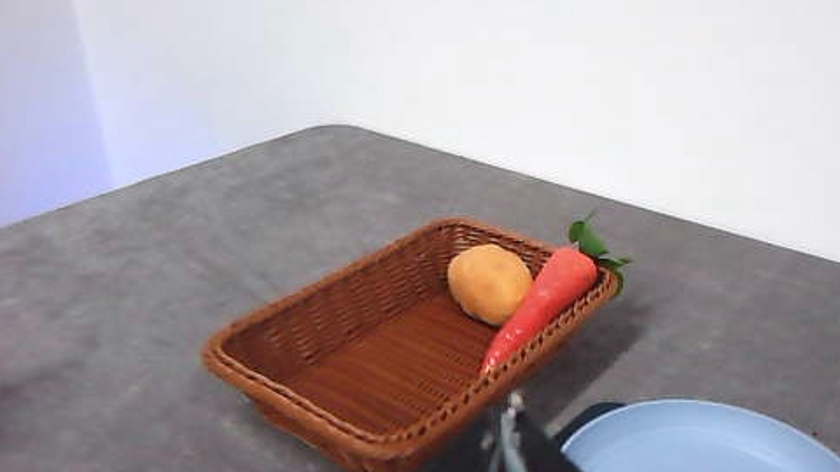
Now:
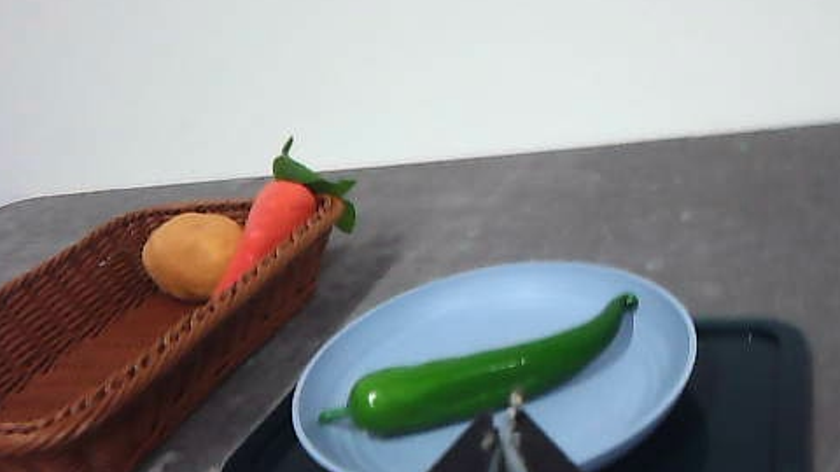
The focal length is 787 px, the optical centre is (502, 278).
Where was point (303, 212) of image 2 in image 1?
[585, 284]
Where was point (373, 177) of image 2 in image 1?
[637, 221]
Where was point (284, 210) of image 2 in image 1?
[571, 279]
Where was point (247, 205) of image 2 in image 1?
[540, 253]
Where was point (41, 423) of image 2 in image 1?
[380, 439]
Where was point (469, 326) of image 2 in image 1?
[696, 450]
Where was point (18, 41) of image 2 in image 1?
[383, 2]
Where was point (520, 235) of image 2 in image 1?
[759, 353]
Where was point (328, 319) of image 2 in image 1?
[576, 377]
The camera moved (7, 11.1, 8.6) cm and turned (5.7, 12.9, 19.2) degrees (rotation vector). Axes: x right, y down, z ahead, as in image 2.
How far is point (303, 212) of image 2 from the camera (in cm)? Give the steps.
Match in image 1: (585, 284)
Lens distortion: small
With the camera's turn undone = (585, 284) rotated by (-5.7, -12.9, -19.2) degrees = (421, 363)
Disparity in y = 363 − 212 = 151 px
Pixels from centre = 363 − 278 = 85 px
Depth = (focal length × move down − pixels from centre × move ahead) / disparity = (787 × 11.1 − 85 × 8.6) / 151 = (8735.7 − 731) / 151 = 8004.7 / 151 = 53.0 cm
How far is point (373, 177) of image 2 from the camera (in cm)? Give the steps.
Match in image 1: (637, 221)
Lens distortion: small
With the camera's turn undone = (637, 221) rotated by (-5.7, -12.9, -19.2) degrees = (449, 287)
Disparity in y = 287 − 177 = 110 px
Pixels from centre = 287 − 278 = 9 px
Depth = (focal length × move down − pixels from centre × move ahead) / disparity = (787 × 11.1 − 9 × 8.6) / 110 = (8735.7 − 77.4) / 110 = 8658.3 / 110 = 78.7 cm
